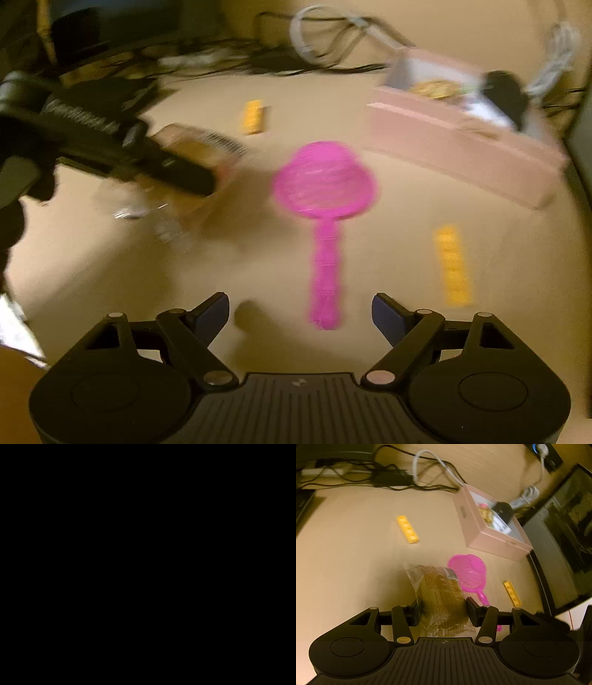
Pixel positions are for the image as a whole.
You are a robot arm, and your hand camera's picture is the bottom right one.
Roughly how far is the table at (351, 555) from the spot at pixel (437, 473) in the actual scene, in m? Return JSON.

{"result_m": 0.349}

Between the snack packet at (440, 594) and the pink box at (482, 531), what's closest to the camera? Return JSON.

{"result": "snack packet"}

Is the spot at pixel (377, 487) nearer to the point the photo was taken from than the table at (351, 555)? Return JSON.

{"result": false}

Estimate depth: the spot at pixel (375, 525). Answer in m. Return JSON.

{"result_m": 0.221}

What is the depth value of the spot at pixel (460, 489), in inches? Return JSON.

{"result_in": 14.4}

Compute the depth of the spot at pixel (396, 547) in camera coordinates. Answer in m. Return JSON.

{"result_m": 0.217}

